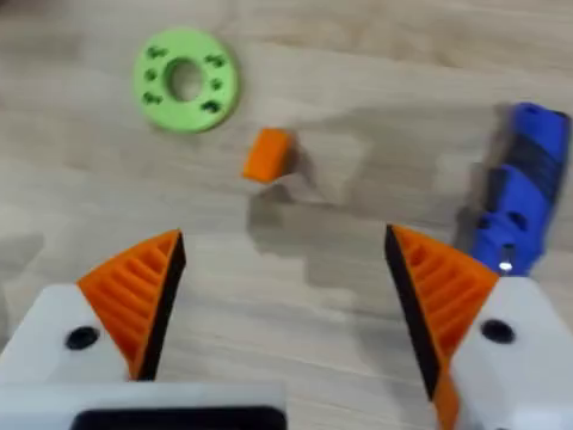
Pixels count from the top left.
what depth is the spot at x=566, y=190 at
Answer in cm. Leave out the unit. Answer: 37.4
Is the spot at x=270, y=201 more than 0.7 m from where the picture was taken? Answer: no
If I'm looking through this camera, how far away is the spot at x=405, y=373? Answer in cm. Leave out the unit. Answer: 40.9
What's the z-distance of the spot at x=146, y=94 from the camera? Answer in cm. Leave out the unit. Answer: 37.3
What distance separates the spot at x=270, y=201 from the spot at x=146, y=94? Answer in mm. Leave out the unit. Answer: 142
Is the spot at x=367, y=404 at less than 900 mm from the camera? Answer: yes
